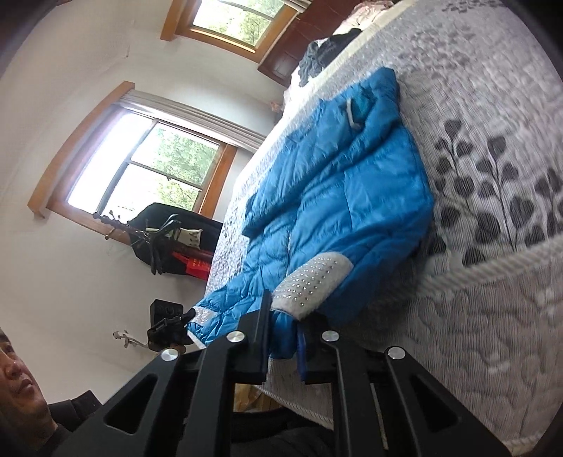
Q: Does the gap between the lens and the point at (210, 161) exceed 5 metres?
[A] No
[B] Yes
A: A
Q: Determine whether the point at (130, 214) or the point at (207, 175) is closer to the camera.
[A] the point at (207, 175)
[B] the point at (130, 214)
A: B
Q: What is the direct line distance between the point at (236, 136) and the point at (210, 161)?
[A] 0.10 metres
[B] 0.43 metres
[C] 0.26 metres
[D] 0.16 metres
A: B
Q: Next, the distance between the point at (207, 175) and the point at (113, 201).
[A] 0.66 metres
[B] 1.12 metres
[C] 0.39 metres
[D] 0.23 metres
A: B
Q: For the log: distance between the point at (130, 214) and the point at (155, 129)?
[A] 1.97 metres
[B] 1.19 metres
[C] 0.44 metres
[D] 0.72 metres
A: B
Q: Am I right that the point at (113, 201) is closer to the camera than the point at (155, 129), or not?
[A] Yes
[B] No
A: A
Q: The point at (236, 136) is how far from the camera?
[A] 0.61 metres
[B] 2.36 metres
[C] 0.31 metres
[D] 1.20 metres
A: B
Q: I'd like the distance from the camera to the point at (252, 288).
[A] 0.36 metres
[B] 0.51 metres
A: A
